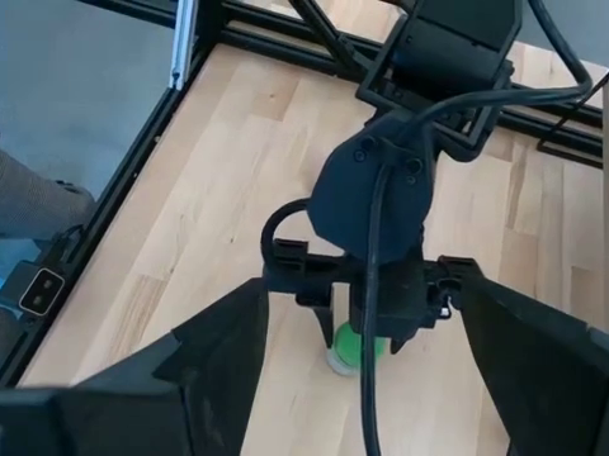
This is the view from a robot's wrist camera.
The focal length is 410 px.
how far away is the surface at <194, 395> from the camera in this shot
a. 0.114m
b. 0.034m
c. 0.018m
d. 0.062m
d. 0.062m
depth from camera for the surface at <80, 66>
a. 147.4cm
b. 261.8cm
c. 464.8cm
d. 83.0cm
a. 147.4cm
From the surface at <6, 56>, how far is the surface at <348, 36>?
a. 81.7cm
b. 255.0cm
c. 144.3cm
c. 144.3cm
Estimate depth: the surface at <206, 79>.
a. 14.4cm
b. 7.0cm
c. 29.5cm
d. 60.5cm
d. 60.5cm
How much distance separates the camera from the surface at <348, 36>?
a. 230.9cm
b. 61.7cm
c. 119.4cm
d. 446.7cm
b. 61.7cm
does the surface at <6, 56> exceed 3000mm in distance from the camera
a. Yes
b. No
b. No
